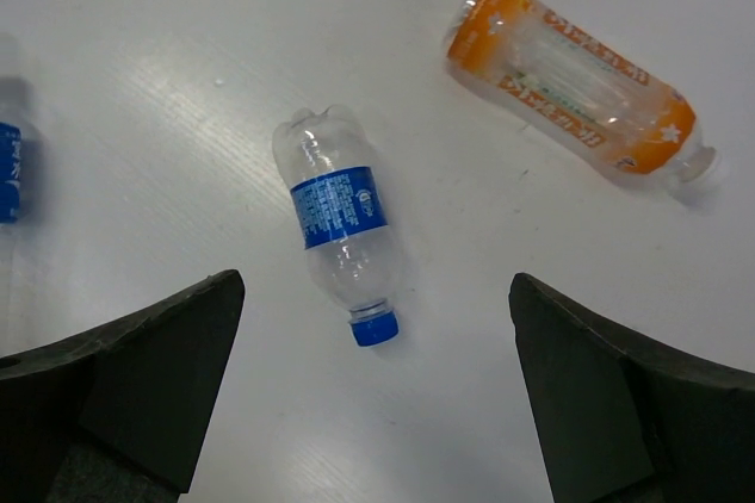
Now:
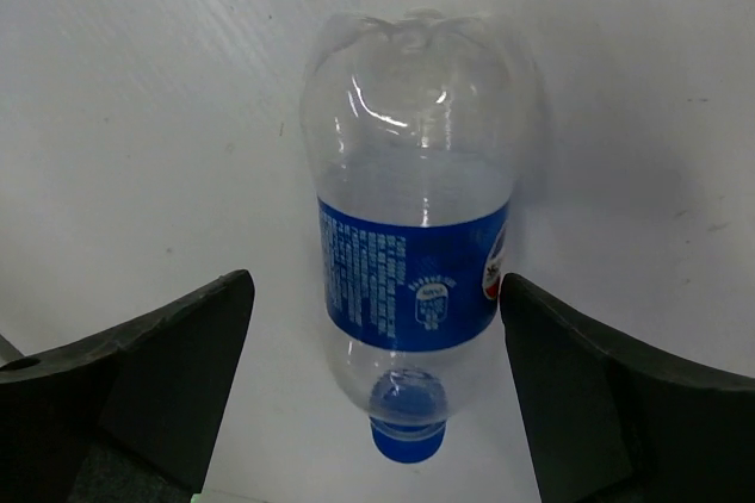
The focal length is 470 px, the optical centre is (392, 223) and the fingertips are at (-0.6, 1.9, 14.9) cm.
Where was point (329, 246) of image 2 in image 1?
[308, 210]
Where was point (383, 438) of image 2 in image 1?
[360, 326]
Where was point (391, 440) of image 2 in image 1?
[365, 323]
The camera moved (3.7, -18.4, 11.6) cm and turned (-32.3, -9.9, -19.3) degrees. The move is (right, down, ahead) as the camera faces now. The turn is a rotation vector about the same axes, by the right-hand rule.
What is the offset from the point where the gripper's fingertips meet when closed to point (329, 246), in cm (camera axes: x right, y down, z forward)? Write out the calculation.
Same point in image 1: (308, 210)
Lens distortion: small
With the camera's turn undone = (308, 210) rotated by (32.3, 9.9, 19.3) degrees = (444, -105)
Shift in y = -105 − 246 = -351 px
Pixels from centre = -105 − 223 = -328 px
Depth = (focal length × move down − pixels from centre × move ahead) / shift = (470 × (-18.4) − (-328) × 11.6) / (-351) = (-8648 − (-3804.8)) / (-351) = -4843.2 / (-351) = 13.8 cm
Right of the camera = (x − centre x) × depth / focal length = (329 − 392) × 13.8 / 470 = -1.8 cm
Down from the camera = (y − centre y) × depth / focal length = (246 − 223) × 13.8 / 470 = 0.7 cm
From the fingertips = (right, down, depth) − fingertips = (-1.8, 0.7, 13.8) − (-0.6, 1.9, 14.9) = (-1.2, -1.2, -1.1) cm
Between the fingers? maybe
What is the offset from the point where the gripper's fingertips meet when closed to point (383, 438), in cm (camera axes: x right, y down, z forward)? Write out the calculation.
Same point in image 1: (360, 326)
Lens distortion: small
With the camera's turn undone = (360, 326) rotated by (32.3, 9.9, 19.3) degrees = (456, 54)
Shift in y = 54 − 438 = -384 px
Pixels from centre = 54 − 223 = -169 px
Depth = (focal length × move down − pixels from centre × move ahead) / shift = (470 × (-18.4) − (-169) × 11.6) / (-384) = (-8648 − (-1960.4)) / (-384) = -6687.6 / (-384) = 17.4 cm
Right of the camera = (x − centre x) × depth / focal length = (383 − 392) × 17.4 / 470 = -0.3 cm
Down from the camera = (y − centre y) × depth / focal length = (438 − 223) × 17.4 / 470 = 8.0 cm
From the fingertips = (right, down, depth) − fingertips = (-0.3, 8.0, 17.4) − (-0.6, 1.9, 14.9) = (0.3, 6.1, 2.5) cm
Between the fingers? no
